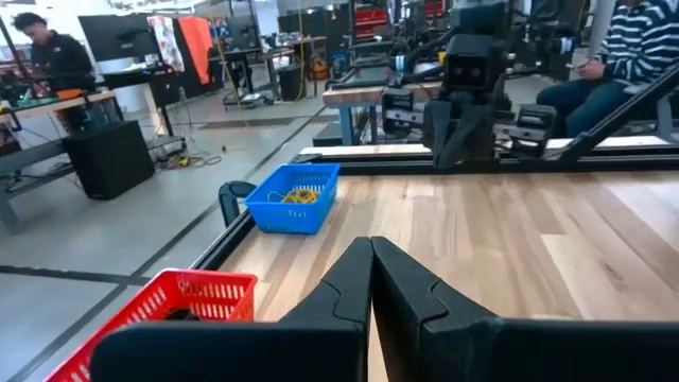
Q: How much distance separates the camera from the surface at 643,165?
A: ~56.3 centimeters
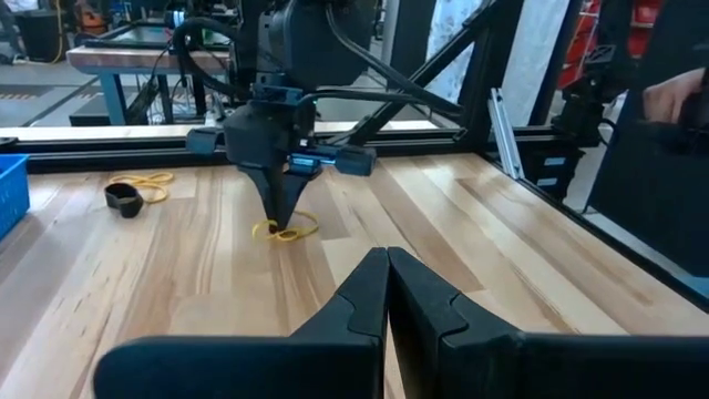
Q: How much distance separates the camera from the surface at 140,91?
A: ~185.6 centimeters
